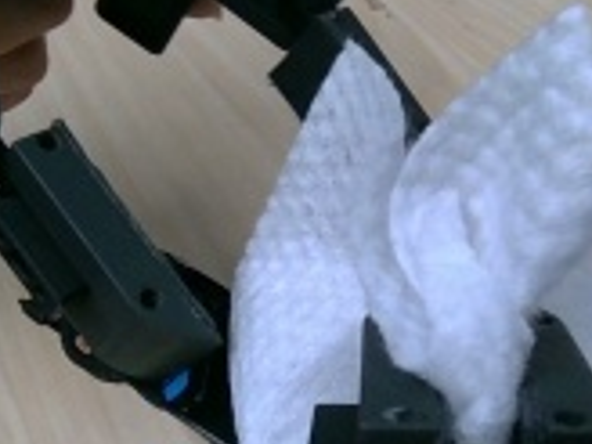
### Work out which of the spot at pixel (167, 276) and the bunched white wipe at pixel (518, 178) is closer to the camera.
bunched white wipe at pixel (518, 178)

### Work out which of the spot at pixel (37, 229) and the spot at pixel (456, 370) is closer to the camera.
spot at pixel (456, 370)

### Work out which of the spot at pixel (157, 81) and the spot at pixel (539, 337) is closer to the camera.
spot at pixel (539, 337)

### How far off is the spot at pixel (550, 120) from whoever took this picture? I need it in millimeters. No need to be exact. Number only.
91

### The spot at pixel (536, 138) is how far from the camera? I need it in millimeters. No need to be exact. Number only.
92

